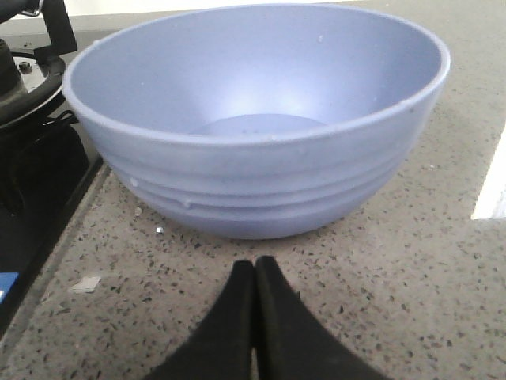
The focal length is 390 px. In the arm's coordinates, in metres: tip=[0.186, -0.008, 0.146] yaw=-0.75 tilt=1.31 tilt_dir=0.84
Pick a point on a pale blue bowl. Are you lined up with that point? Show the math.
Pale blue bowl: at (261, 119)
Spot straight below the gripper: (264, 345)
Offset right in the picture ~ 0.004 m
Offset up in the picture ~ 0.139 m
Picture right, in the arm's axes = (cos(yaw), sin(yaw)) = (cos(-0.75), sin(-0.75)) = (0.732, -0.682)
Picture up, in the arm's axes = (-sin(yaw), cos(yaw)) = (0.682, 0.732)
Move = offset right * picture right + offset up * picture up = 0.004 * (0.732, -0.682) + 0.139 * (0.682, 0.732) = (0.098, 0.099) m
Target = tip + move = (0.186, -0.008) + (0.098, 0.099) = (0.284, 0.091) m
Distance to move = sqrt(0.098**2 + 0.099**2) = 0.139 m
Lined up (within 0.02 m)? 0.139 >= 0.02, so no
